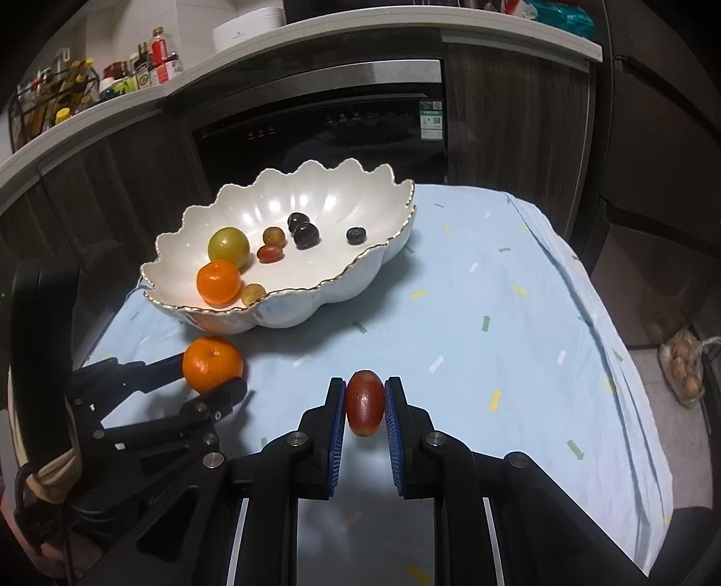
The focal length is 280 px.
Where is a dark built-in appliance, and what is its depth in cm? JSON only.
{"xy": [325, 131], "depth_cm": 47.5}
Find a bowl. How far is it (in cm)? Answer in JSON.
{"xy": [342, 185], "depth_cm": 32.6}
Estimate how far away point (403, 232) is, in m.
0.195
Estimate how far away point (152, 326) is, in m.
0.241
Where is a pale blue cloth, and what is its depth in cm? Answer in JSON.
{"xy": [517, 315], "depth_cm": 19.5}
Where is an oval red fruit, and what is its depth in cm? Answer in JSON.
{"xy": [365, 402], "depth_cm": 10.5}
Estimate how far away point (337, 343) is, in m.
0.203
